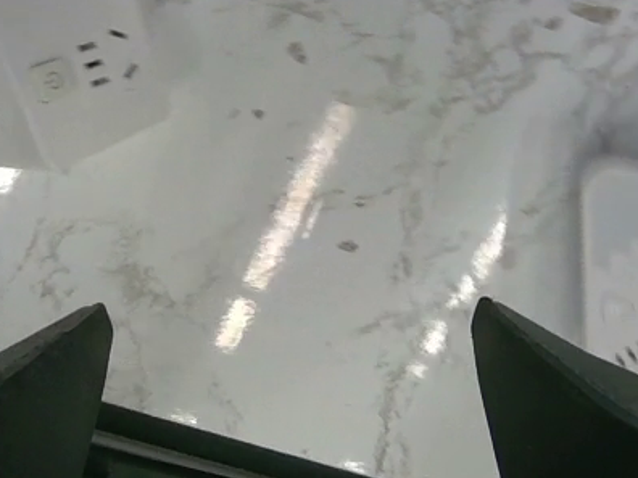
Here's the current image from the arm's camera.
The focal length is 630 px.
Question: Guess how far point [211, 219] is from the lens. Report lengths in mm. Digits only.
Answer: 319

Question: What distance separates point [588, 168] from the camera in mm? Digits only.
Answer: 348

Question: How much extra distance from the camera does point [624, 10] have compared with point [585, 362] in mm? Digits only.
Answer: 208

Question: Point [255, 362] is how far from the camera in mm? Digits only.
Answer: 359

Question: What's the depth of point [630, 28] in this frame in mm? Digits only.
Answer: 322

Question: Camera distance of point [561, 361] in mm? Digits only.
Answer: 108

